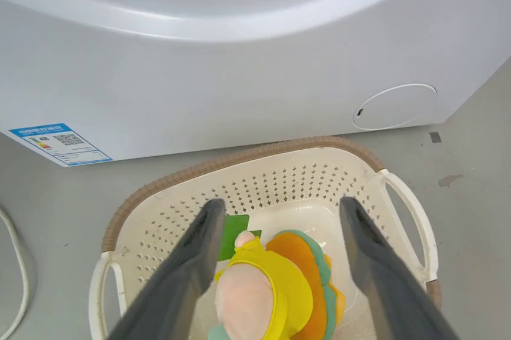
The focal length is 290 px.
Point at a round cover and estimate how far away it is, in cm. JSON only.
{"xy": [395, 105], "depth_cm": 39.5}
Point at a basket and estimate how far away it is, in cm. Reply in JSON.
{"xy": [292, 174], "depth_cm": 36.4}
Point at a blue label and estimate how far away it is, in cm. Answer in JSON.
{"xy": [60, 144], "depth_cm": 37.5}
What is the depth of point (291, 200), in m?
0.431
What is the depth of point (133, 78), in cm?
28.6
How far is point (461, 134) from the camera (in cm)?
49.5
